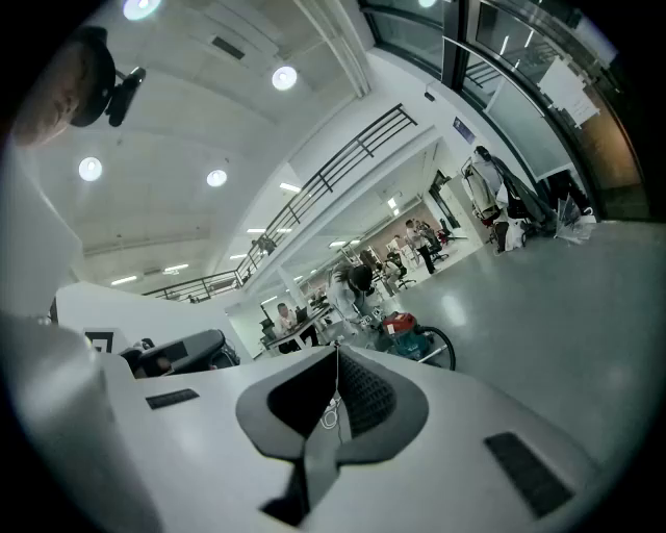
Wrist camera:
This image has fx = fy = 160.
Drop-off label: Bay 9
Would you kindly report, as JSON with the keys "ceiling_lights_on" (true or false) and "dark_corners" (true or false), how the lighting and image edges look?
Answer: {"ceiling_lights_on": true, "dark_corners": true}
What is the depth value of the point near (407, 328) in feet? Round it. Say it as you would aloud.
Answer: Four feet.
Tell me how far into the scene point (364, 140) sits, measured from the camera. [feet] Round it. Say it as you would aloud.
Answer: Ten feet.
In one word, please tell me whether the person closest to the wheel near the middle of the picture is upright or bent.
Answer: Bent
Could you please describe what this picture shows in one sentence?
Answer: A fisheye view from a gripper shows a bright, high-ceilinged indoor workspace with several people, a mezzanine railing, clothes hanging near tall windows and a smooth grey floor.
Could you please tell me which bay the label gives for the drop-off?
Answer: Bay 9
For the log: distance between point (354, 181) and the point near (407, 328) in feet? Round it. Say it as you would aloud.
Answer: Ten feet.
